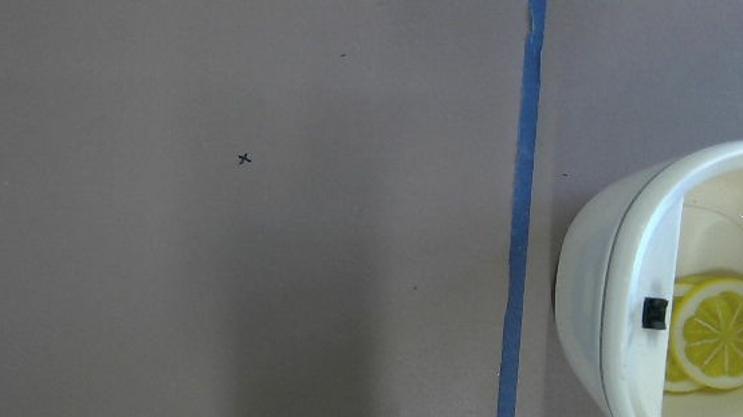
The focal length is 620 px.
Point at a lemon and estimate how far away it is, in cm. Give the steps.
Position in the image: (724, 339)
Edges: (724, 278), (724, 388)
Span in the image = 388 - 278 = 110 px
Real span ≈ 6.1 cm
Distance = focal length * real span / span in the image = 620 * 6.1 / 110 = 34.4 cm
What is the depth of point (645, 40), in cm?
35.0
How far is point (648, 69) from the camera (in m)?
0.351
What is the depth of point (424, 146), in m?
0.366
